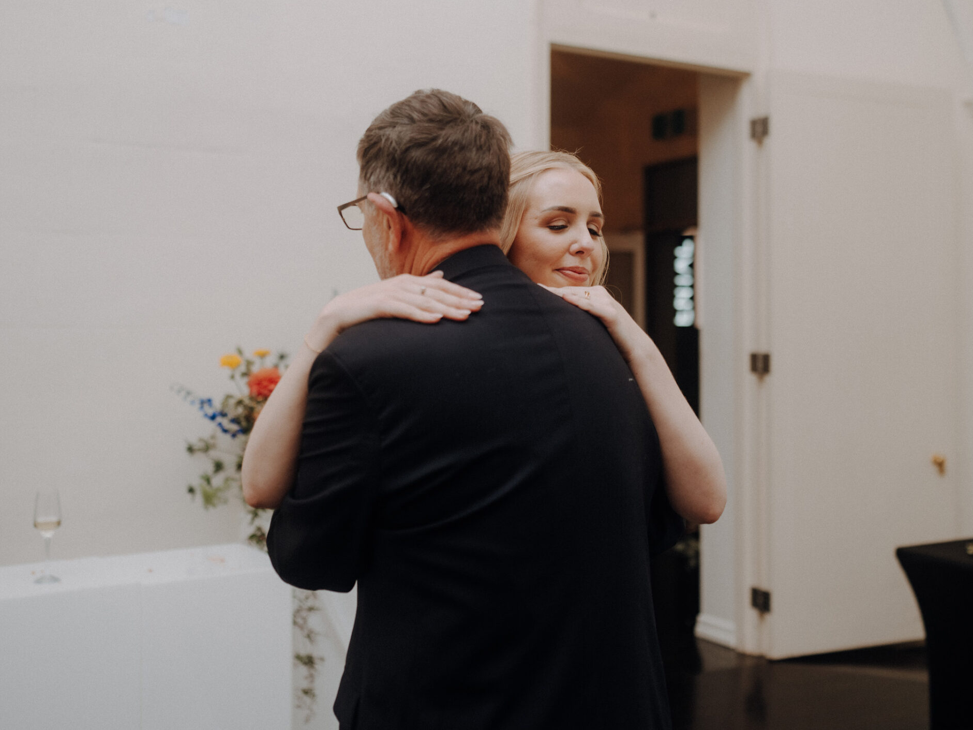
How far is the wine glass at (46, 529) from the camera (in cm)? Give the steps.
Opposite edges: (47, 491), (47, 583)
True size ≈ 24.0 cm
Apparent size = 583 - 491 = 92 px
Focal length ≈ 940 px
Depth = focal length · true size / apparent size = 940 · 24.0 / 92 = 245.2 cm
